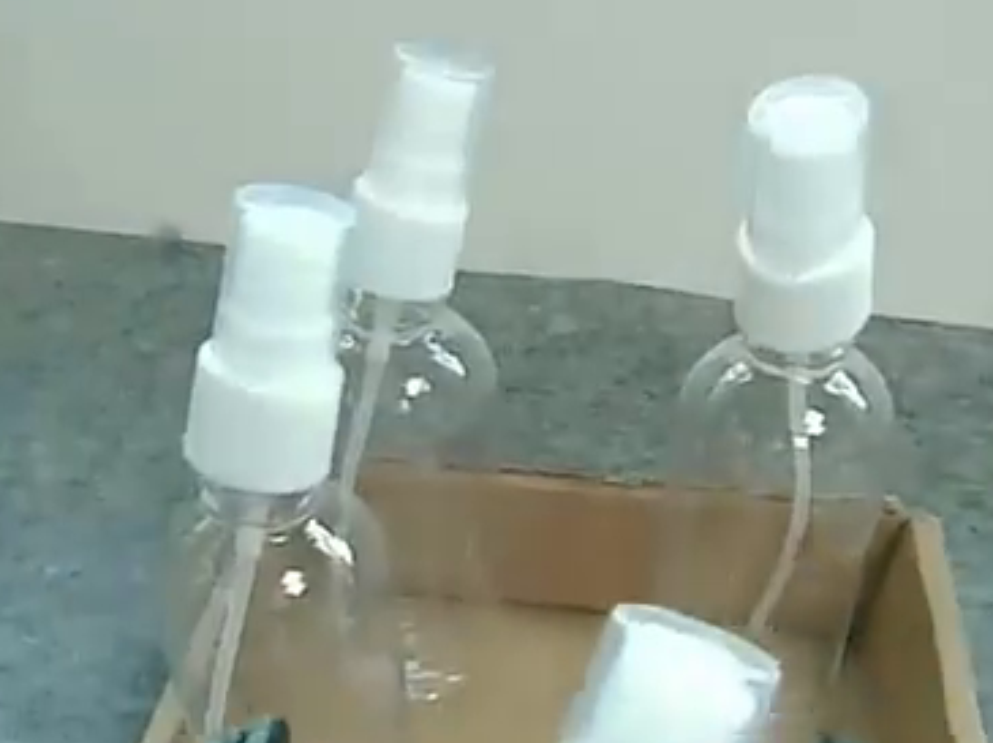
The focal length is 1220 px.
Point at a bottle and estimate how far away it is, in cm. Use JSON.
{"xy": [278, 591], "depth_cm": 20.2}
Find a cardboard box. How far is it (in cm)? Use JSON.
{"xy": [569, 542], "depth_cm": 30.0}
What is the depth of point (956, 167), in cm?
37.9
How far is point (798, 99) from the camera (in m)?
0.19
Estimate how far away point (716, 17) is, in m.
0.37
